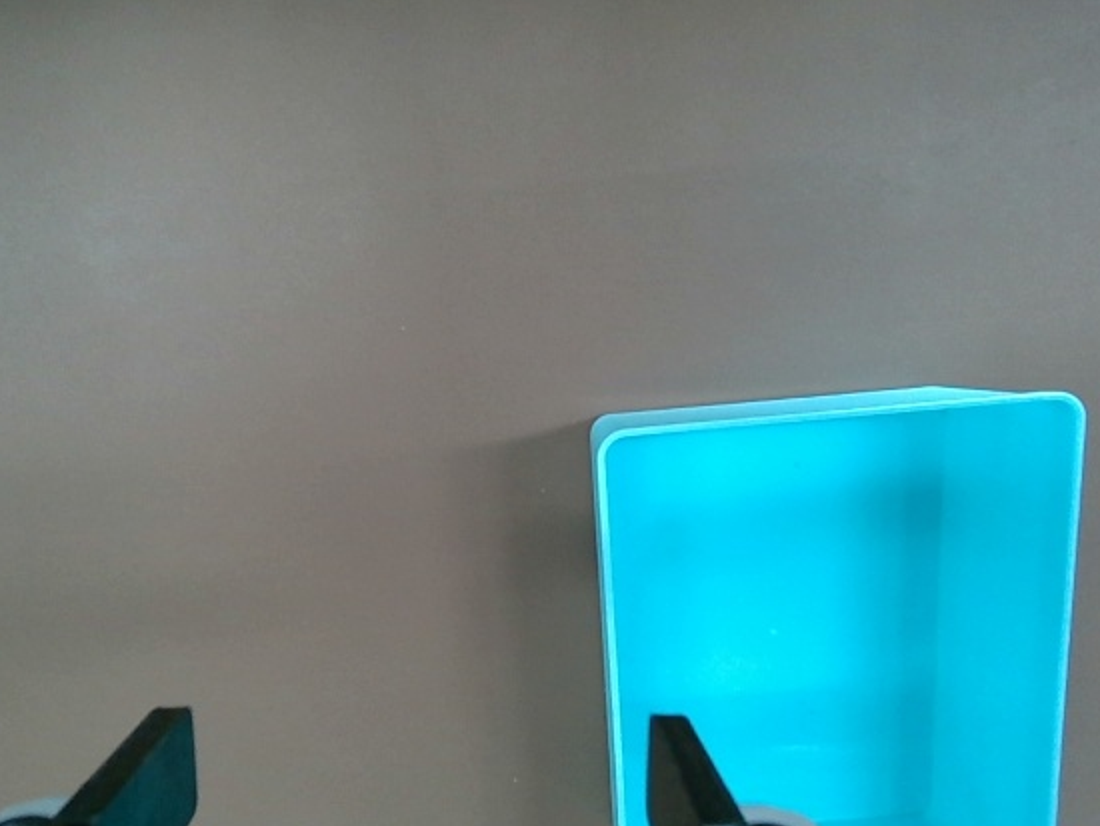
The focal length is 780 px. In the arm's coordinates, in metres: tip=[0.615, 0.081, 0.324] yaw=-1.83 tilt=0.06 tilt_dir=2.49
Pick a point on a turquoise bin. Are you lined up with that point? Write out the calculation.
Turquoise bin: at (837, 571)
Going straight down, the gripper lands at: (468, 453)
Gap right in the picture ≈ 0.240 m
Gap up in the picture ≈ -0.080 m
Picture right, in the arm's axes = (cos(yaw), sin(yaw)) = (cos(-1.83), sin(-1.83)) = (-0.256, -0.967)
Picture up, in the arm's axes = (-sin(yaw), cos(yaw)) = (0.967, -0.256)
Move = gap right · picture right + gap up · picture up = 0.240 · (-0.256, -0.967) + (-0.080) · (0.967, -0.256) = (-0.139, -0.212) m
Target = tip + move = (0.615, 0.081) + (-0.139, -0.212) = (0.476, -0.131) m
Distance to move = √((-0.139)² + (-0.212)²) = 0.254 m
Lined up (within 0.02 m)? 0.254 ≥ 0.02, so no
